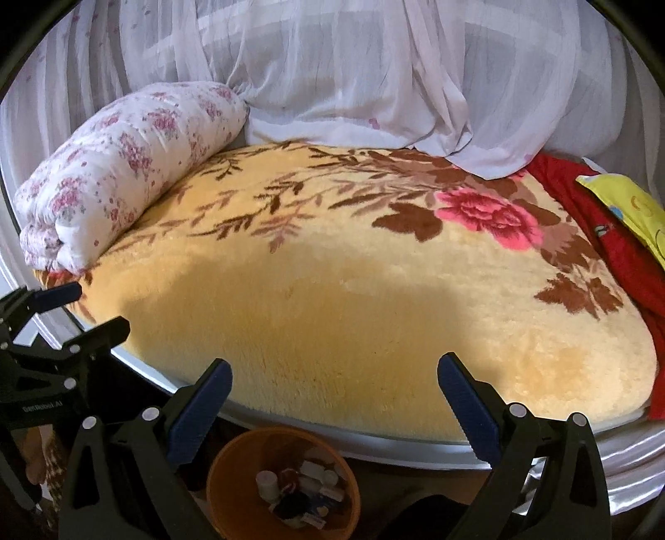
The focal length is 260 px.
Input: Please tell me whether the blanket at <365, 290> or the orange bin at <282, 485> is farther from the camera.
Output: orange bin
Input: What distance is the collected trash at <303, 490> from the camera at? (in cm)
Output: 44.3
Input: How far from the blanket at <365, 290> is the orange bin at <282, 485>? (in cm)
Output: 51.7
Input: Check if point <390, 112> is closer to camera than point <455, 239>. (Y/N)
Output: N
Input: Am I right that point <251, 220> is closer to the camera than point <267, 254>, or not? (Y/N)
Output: N
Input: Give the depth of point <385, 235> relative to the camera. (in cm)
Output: 33.2
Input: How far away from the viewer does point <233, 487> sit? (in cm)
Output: 34.0
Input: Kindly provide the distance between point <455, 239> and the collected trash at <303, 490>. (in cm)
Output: 58.8
